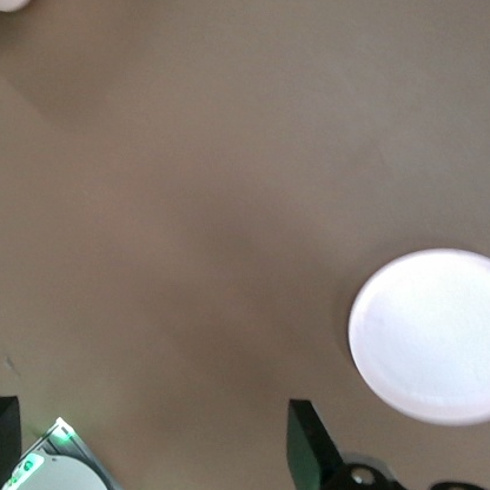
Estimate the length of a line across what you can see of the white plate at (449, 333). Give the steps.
Actual size ≈ 19.0 cm
Edges: (449, 250), (449, 424)
Size in pixels = 424 - 250 = 174 px
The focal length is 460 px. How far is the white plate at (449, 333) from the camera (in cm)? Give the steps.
Distance from the camera = focal length × actual size / size in pixels = 460 × 19.0 / 174 = 50.2 cm
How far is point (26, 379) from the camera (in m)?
0.69
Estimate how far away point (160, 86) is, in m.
0.55
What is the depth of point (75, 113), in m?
0.60
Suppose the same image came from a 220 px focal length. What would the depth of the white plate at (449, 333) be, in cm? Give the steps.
Distance from the camera = focal length × actual size / size in pixels = 220 × 19.0 / 174 = 24.0 cm
